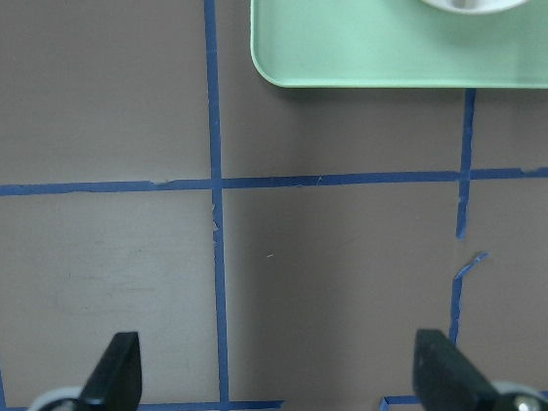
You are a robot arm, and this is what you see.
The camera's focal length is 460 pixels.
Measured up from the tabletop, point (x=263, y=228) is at 0.0 cm.
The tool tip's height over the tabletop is 29.3 cm.
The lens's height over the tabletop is 44.1 cm.
